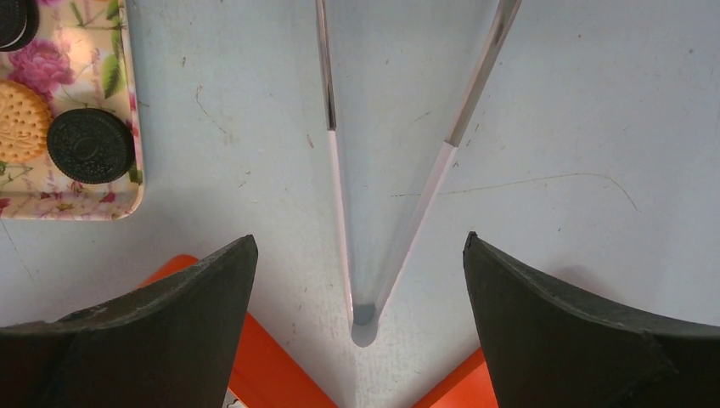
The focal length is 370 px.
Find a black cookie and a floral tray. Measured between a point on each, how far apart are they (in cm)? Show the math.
Black cookie: at (91, 149), depth ≈ 21.5 cm
Floral tray: at (73, 65), depth ≈ 21.4 cm
Offset in the image plane ≈ 5.0 cm
Depth offset = 21.5 - 21.4 = 0.1 cm
Distance = √(offset in the image plane² + depth offset²) = √(5.0² + 0.1²) = 5.0 cm
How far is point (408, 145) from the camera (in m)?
0.235
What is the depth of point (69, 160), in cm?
21.6
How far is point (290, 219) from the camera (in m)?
0.246
